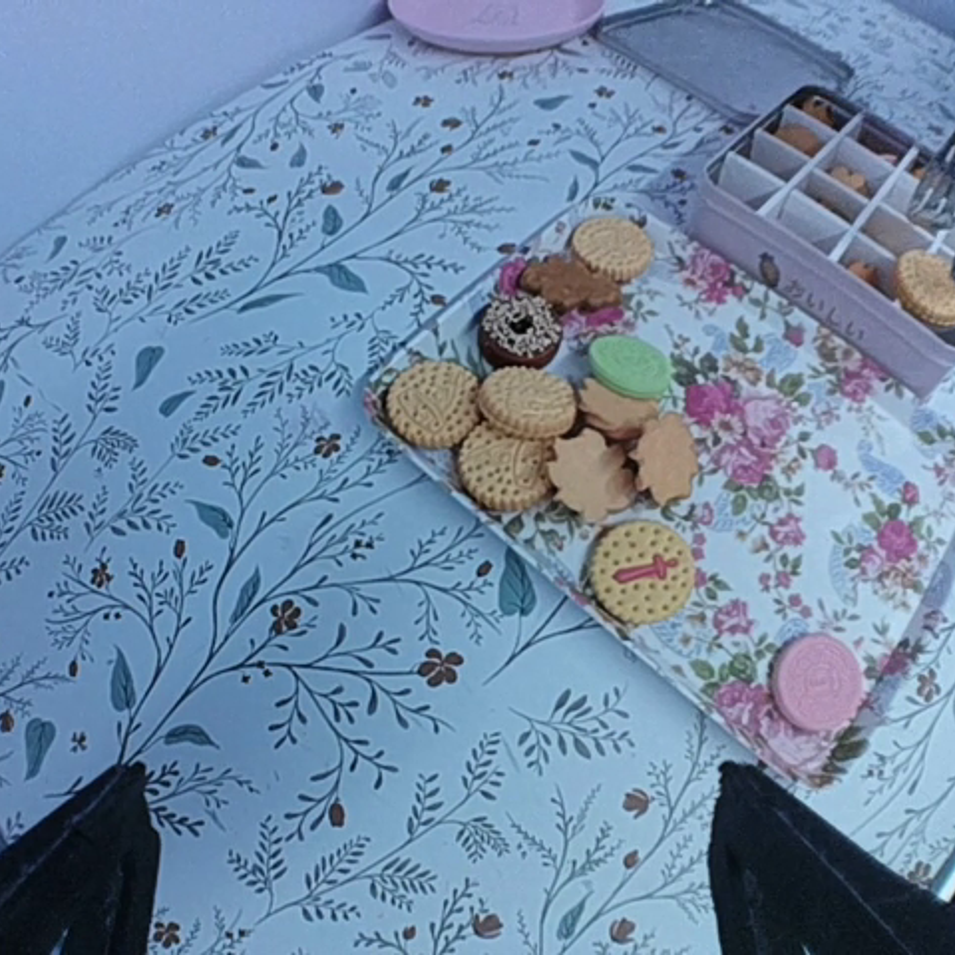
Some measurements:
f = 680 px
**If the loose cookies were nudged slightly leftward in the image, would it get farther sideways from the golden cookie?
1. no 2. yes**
2.

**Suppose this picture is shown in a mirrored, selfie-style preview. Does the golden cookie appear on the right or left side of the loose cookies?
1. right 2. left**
2.

